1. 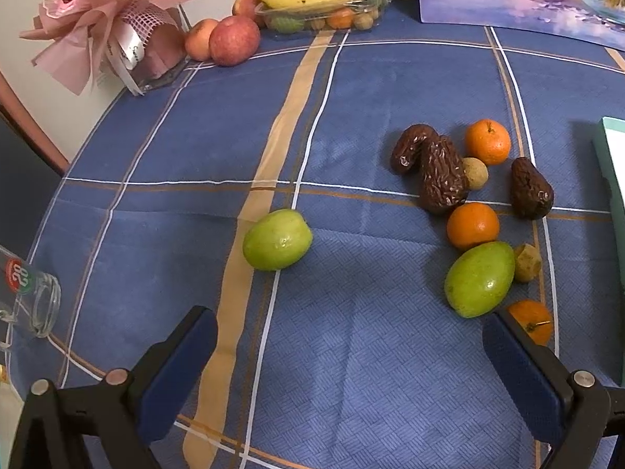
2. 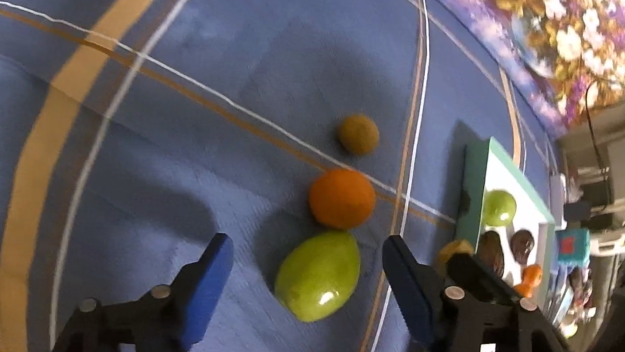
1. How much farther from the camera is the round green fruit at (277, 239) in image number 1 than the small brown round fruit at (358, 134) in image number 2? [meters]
0.050 m.
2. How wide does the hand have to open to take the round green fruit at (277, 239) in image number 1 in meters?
0.050 m.
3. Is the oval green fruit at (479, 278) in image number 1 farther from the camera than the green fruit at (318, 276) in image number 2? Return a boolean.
True
